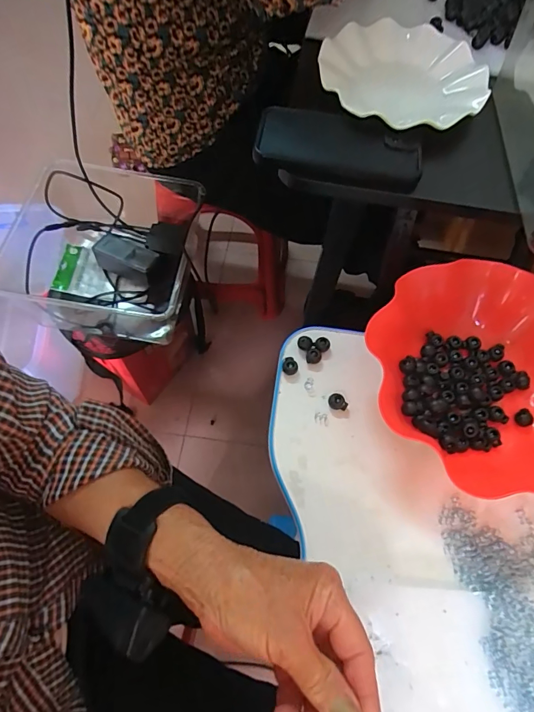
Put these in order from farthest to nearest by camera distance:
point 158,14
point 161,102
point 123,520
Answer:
point 161,102, point 158,14, point 123,520

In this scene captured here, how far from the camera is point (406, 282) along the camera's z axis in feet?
1.36

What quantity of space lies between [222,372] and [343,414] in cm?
72.6

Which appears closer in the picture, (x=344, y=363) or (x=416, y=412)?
(x=416, y=412)

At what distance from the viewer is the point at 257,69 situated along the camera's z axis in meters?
0.69

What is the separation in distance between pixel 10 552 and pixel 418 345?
40.9 cm

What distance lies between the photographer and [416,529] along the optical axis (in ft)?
1.19

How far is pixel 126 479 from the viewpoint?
12.34 inches

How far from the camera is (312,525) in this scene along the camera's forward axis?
0.36m

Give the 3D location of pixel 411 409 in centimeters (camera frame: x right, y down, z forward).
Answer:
(13.3, 4.9, 38.4)

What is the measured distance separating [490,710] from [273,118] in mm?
530

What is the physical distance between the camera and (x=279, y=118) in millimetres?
416

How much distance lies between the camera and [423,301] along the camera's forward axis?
17.02 inches

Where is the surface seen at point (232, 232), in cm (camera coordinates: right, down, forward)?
(-11.3, -40.2, 135.0)

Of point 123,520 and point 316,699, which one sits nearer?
point 316,699

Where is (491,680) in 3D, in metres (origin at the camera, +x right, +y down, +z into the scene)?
(0.166, 0.240, 0.307)

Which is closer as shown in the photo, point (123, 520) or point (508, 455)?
point (123, 520)

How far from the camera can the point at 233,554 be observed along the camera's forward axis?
0.27m

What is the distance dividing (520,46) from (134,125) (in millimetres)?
570

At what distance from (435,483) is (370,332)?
14.9cm

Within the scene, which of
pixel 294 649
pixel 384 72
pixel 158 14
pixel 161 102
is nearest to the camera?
pixel 294 649

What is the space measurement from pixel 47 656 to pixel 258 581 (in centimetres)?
21.3

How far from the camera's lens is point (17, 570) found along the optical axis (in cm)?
31.4
